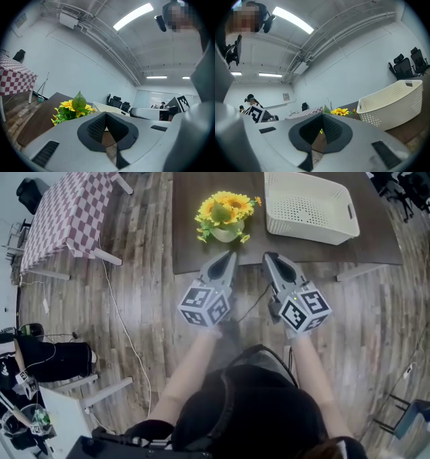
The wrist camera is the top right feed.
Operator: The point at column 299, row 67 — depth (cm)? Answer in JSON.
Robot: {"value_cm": 247.5}
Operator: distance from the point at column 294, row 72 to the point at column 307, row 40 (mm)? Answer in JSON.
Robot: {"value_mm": 1802}
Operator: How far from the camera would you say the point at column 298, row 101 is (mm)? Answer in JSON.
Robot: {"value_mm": 3739}
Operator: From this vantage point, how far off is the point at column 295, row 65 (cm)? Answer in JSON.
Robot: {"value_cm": 231.4}
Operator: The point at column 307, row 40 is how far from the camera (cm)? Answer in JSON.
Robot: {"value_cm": 147.5}
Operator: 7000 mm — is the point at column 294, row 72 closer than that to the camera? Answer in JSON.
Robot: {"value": true}
